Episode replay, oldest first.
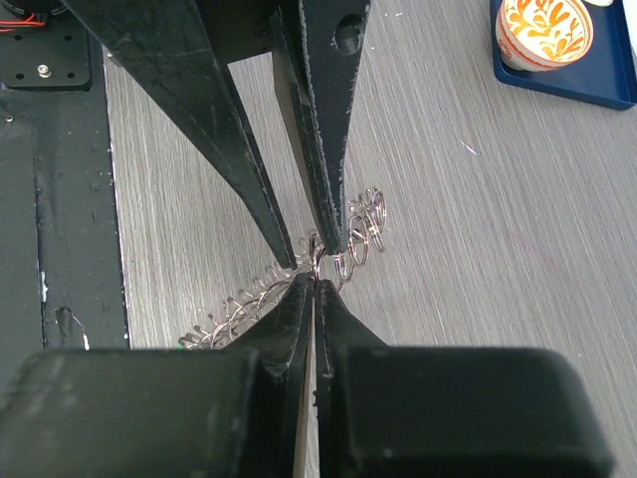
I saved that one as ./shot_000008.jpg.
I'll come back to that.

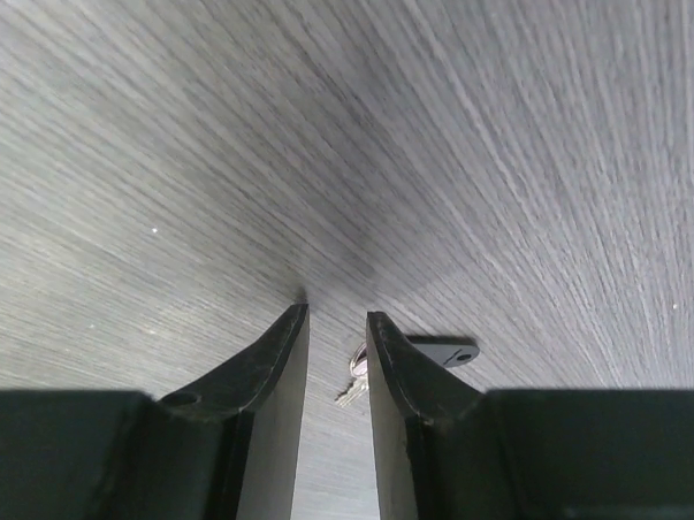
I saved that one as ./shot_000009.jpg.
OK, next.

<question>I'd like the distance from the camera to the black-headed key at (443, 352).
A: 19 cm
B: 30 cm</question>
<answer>A</answer>
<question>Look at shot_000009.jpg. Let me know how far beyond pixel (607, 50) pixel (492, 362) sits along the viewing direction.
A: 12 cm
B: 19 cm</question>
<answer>A</answer>
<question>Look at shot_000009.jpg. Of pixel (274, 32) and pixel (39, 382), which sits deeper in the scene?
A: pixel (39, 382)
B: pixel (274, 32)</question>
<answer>A</answer>
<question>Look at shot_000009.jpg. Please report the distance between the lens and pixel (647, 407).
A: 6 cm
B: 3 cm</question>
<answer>B</answer>
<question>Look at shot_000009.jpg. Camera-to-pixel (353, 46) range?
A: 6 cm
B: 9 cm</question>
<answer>B</answer>
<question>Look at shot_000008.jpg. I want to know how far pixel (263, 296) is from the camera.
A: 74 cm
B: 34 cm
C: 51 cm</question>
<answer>B</answer>
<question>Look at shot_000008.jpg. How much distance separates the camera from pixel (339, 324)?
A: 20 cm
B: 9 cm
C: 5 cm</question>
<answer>B</answer>
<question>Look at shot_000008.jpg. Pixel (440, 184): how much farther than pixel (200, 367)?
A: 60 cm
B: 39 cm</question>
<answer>B</answer>
